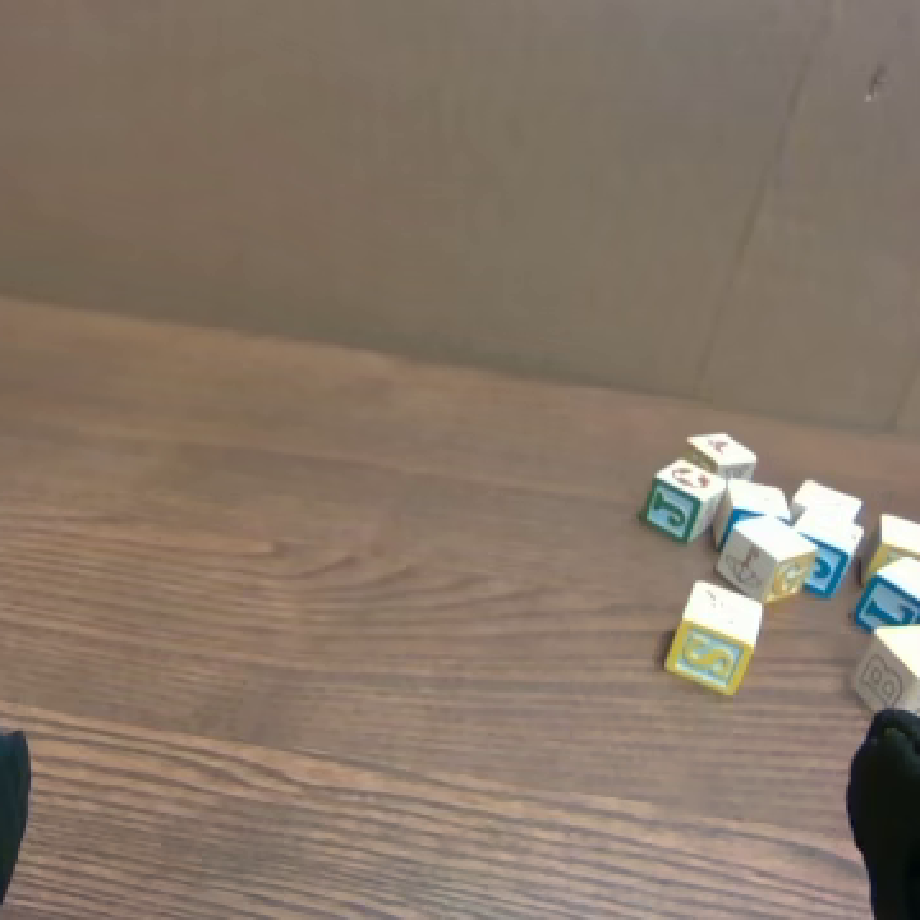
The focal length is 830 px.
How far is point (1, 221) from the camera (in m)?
0.63
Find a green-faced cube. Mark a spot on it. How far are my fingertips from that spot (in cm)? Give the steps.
Where the fingertips would meet: pixel (400, 754), depth: about 9.5 cm
Green-faced cube: pixel (681, 502), depth: about 43.7 cm
Ahead = object depth - fingertip depth = 43.7 - 9.5 = 34.2 cm
Right of the fingertips: about 14.4 cm
Down from the fingertips: about -1.2 cm
Distance = sqrt(ahead^2 + right^2 + down^2) = sqrt(34.2^2 + 14.4^2 + (-1.2)^2) = 37.1 cm
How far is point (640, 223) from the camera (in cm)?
56.0
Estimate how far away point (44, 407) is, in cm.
49.2
